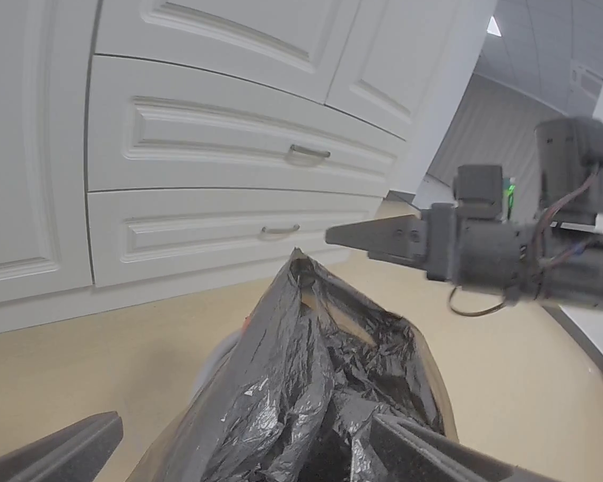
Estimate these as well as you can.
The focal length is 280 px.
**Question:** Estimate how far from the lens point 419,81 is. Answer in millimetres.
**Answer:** Roughly 670 millimetres.

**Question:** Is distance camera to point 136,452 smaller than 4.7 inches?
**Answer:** nope

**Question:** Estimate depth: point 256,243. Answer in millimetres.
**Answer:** Roughly 616 millimetres.

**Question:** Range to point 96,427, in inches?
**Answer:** About 2.3 inches.

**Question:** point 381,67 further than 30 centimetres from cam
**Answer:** yep

